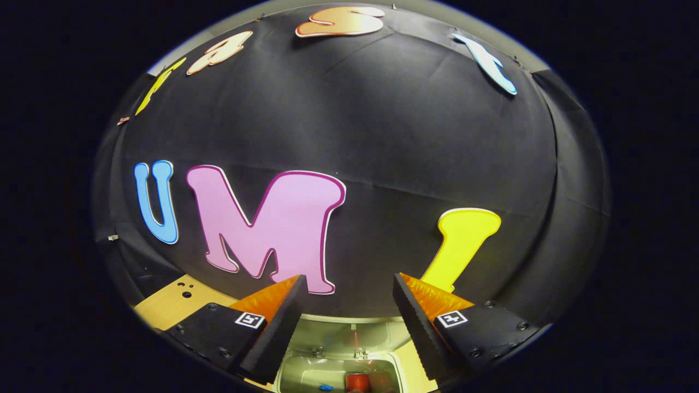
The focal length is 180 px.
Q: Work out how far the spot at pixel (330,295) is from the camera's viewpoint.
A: The spot at pixel (330,295) sits about 36.6 cm away.
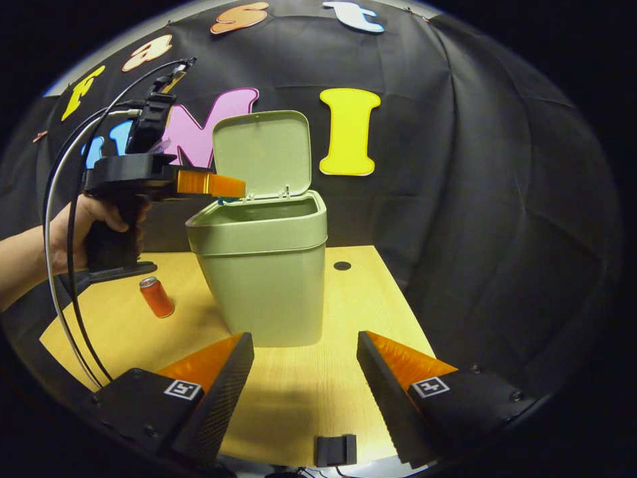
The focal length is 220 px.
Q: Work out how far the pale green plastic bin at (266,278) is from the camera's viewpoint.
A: The pale green plastic bin at (266,278) sits about 30.9 cm away.
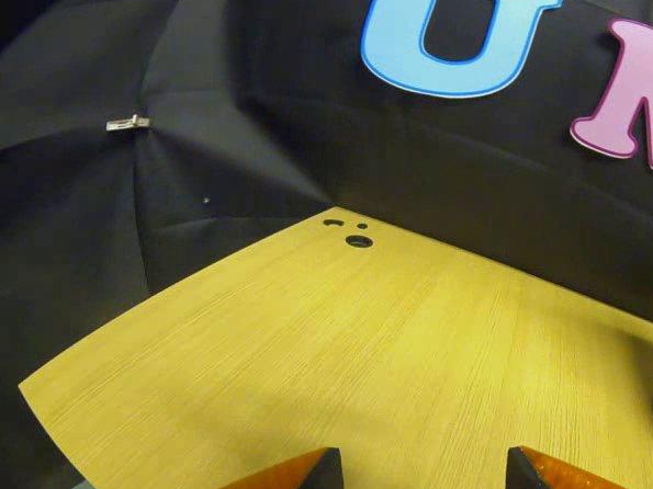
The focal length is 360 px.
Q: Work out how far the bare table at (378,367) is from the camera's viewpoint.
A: The bare table at (378,367) sits about 37.9 cm away.
